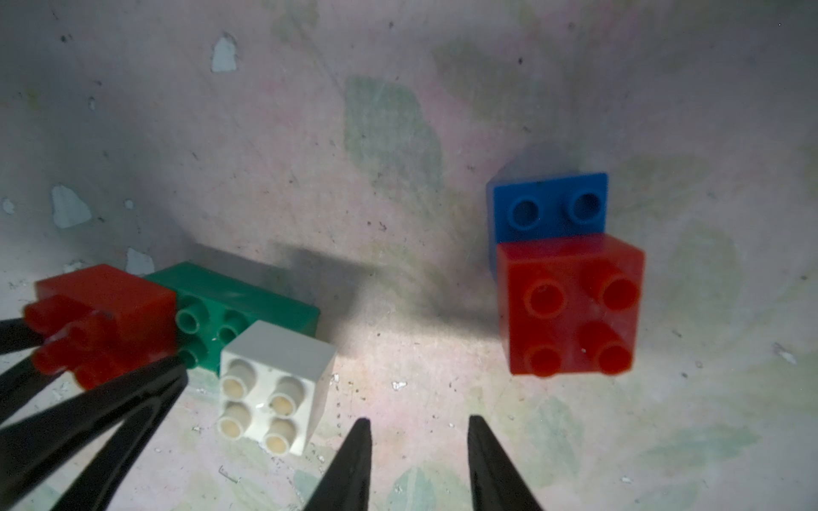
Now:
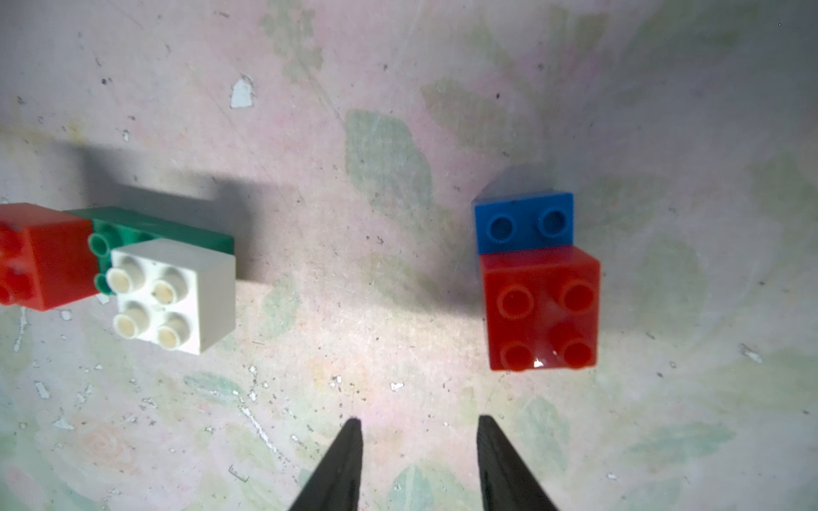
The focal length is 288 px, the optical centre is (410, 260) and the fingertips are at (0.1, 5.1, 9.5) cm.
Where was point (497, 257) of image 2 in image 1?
[521, 246]
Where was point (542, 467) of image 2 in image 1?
[553, 469]
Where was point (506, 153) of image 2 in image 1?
[528, 128]
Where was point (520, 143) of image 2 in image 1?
[544, 117]
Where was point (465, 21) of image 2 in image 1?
out of view
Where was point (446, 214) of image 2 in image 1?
[457, 198]
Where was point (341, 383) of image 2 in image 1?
[338, 381]
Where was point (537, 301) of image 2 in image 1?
[569, 298]
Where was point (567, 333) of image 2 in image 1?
[604, 334]
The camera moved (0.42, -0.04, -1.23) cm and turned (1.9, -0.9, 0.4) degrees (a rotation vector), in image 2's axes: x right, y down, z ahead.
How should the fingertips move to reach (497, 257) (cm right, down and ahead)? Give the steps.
Same point in image 1: (521, 246)
Lens distortion: small
With the camera's turn undone = (521, 246) rotated by (-1.9, 0.9, -0.4) degrees = (526, 255)
Shift in x = 526 − 497 = 29 px
Pixels from centre = 526 − 410 = 116 px
Depth = (focal length × move right − pixels from centre × move ahead) ÷ shift = (288 × 0.42 − 116 × (-1.23)) ÷ 29 = (120.96 − (-142.68)) ÷ 29 = 263.64 ÷ 29 = 9.1 cm
Right of the camera = (x − centre x) × depth ÷ focal length = (497 − 410) × 9.1 ÷ 288 = 2.7 cm
Down from the camera = (y − centre y) × depth ÷ focal length = (257 − 260) × 9.1 ÷ 288 = -0.1 cm
Offset = (right, down, depth) − fingertips = (2.7, -0.1, 9.1) − (0.1, 5.1, 9.5) = (2.6, -5.2, -0.4) cm
Would the fingertips close on that exact spot? no
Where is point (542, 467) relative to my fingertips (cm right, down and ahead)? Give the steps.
Same point in image 1: (553, 469)
Lens distortion: small
With the camera's turn undone = (553, 469) rotated by (-1.9, 0.9, -0.4) degrees = (564, 485)
Shift in x = 564 − 542 = 22 px
Pixels from centre = 564 − 410 = 154 px
Depth = (focal length × move right − pixels from centre × move ahead) ÷ shift = (288 × 0.42 − 154 × (-1.23)) ÷ 22 = (120.96 − (-189.42)) ÷ 22 = 310.38 ÷ 22 = 14.1 cm
Right of the camera ≈ 6.5 cm
Down from the camera ≈ 9.5 cm
Offset = (right, down, depth) − fingertips = (6.5, 9.5, 14.1) − (0.1, 5.1, 9.5) = (6.4, 4.4, 4.6) cm
Would the fingertips close on that exact spot? no
